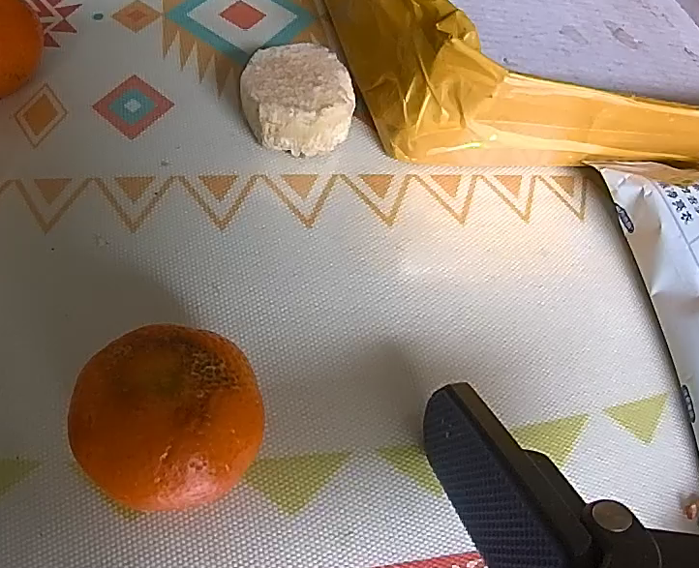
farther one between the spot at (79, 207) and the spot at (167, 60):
spot at (167, 60)
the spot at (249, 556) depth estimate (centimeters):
10.3
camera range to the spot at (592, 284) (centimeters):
15.7
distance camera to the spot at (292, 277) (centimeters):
13.6
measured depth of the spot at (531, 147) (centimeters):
15.5
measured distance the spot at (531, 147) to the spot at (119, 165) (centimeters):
11.0
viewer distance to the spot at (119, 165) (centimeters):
13.9
